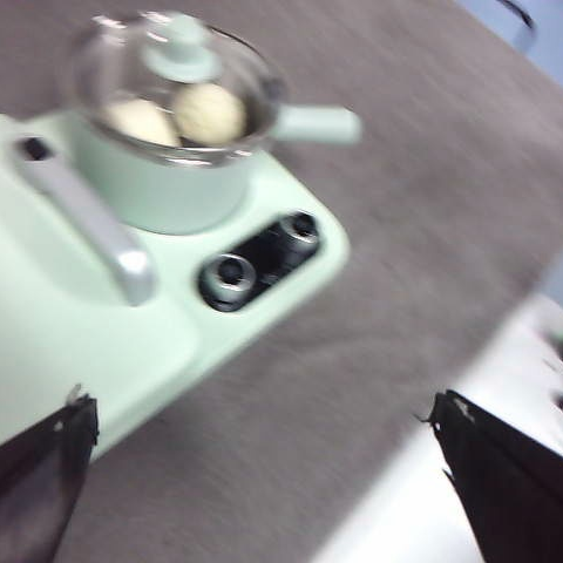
> The steamer seen at (x=167, y=189), left or right of the fingertips, and how much, in millimeters? Number only. Positive means left.
+73
> What's the z-distance of the steamer seen at (x=167, y=189) from the camera, in millimeters? Number only.
379
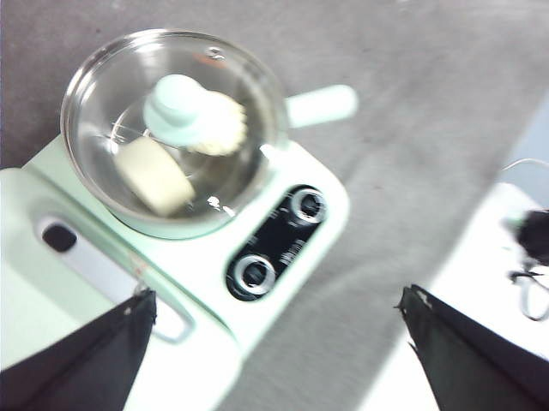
> The smooth bun seen at (x=155, y=175), left or right of the fingertips, and how much, in millimeters? Number only. Positive means left.
+94
> What's the z-distance of the ribbed bun seen at (x=225, y=128) from the camera, in millimeters? Number only.
318
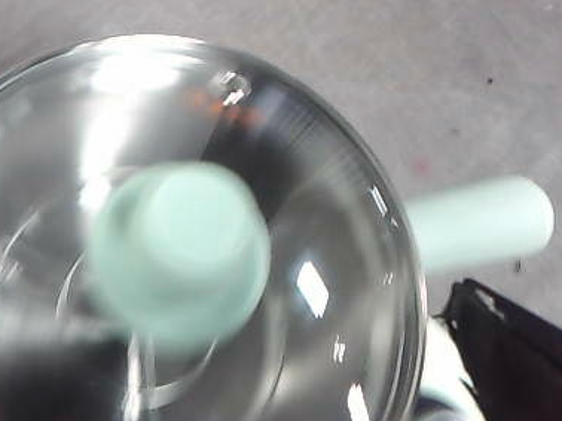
> The knob, left or right of the fingertips, and how much, in millimeters? Number only. Count left as positive.
+7
> What's the z-distance of the knob from the camera, in millimeters? Number only.
157
